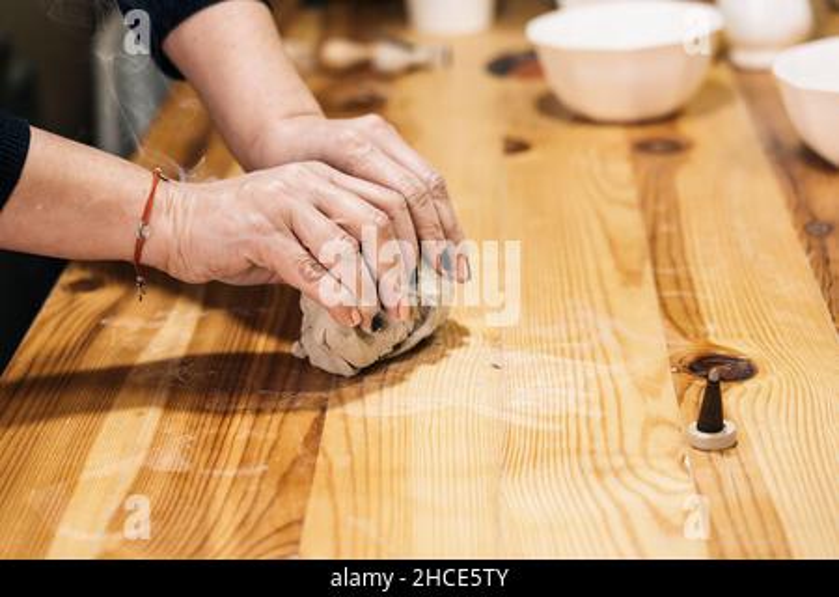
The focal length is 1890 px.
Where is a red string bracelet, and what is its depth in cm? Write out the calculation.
Position in the image: (146, 232)
Edges: (137, 297), (155, 168)
Size in pixels = sqrt((155 - 137)^2 + (297 - 168)^2) = 130 px
True size ≈ 8.4 cm
Distance from the camera = focal length * true size / size in pixels = 1890 * 8.4 / 130 = 122.1 cm
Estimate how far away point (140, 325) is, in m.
1.336
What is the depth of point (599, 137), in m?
1.622
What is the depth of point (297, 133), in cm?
135.5
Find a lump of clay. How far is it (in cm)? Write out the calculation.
Position in the image: (364, 344)
Edges: (295, 355), (448, 303)
Size in pixels = sqrt((448 - 295)^2 + (355 - 303)^2) = 162 px
True size ≈ 10.7 cm
Distance from the camera = focal length * true size / size in pixels = 1890 * 10.7 / 162 = 124.8 cm
